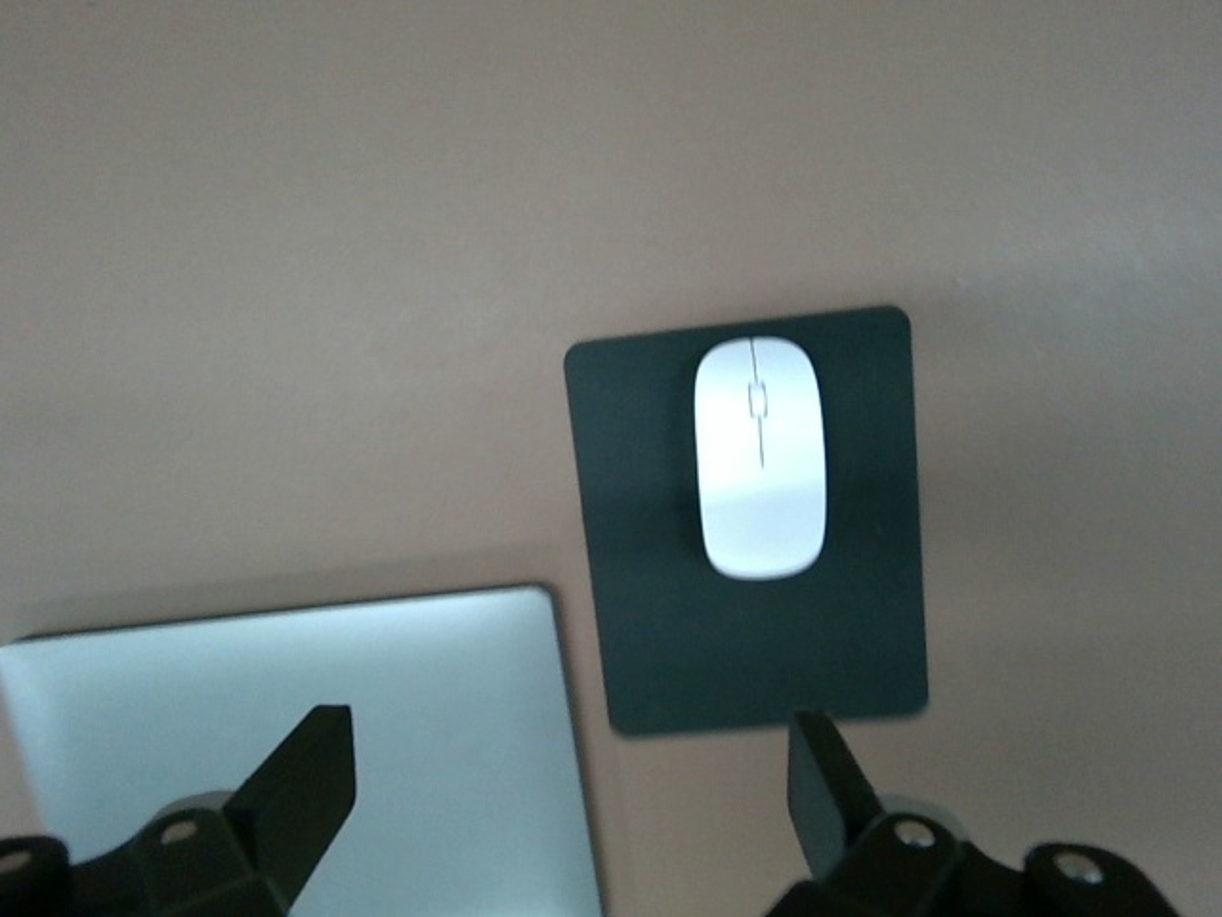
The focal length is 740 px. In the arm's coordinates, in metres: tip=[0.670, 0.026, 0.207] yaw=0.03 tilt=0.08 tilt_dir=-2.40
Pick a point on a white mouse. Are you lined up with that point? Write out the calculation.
White mouse: pixel (760, 467)
Spot straight below the gripper: (620, 534)
Error right in the picture ~ 0.066 m
Error up in the picture ~ 0.035 m
Picture right, in the arm's axes = (cos(yaw), sin(yaw)) = (cos(0.03), sin(0.03)) = (1.000, 0.030)
Picture up, in the arm's axes = (-sin(yaw), cos(yaw)) = (-0.030, 1.000)
Move = error right * picture right + error up * picture up = 0.066 * (1.000, 0.030) + 0.035 * (-0.030, 1.000) = (0.065, 0.037) m
Target = tip + move = (0.670, 0.026) + (0.065, 0.037) = (0.735, 0.063) m
Length of the move = sqrt(0.065**2 + 0.037**2) = 0.075 m
Lined up (within 0.02 m)? 0.075 >= 0.02, so no
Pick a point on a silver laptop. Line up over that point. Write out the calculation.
Silver laptop: pixel (138, 717)
Spot straight below the gripper: (620, 534)
Error right in the picture ~ -0.262 m
Error up in the picture ~ -0.098 m
Picture right, in the arm's axes = (cos(yaw), sin(yaw)) = (cos(0.03), sin(0.03)) = (1.000, 0.030)
Picture up, in the arm's axes = (-sin(yaw), cos(yaw)) = (-0.030, 1.000)
Move = error right * picture right + error up * picture up = -0.262 * (1.000, 0.030) + (-0.098) * (-0.030, 1.000) = (-0.259, -0.106) m
Target = tip + move = (0.670, 0.026) + (-0.259, -0.106) = (0.411, -0.080) m
Length of the move = sqrt((-0.259)**2 + (-0.106)**2) = 0.280 m
Lined up before moving (within 0.02 m)? 0.280 >= 0.02, so no
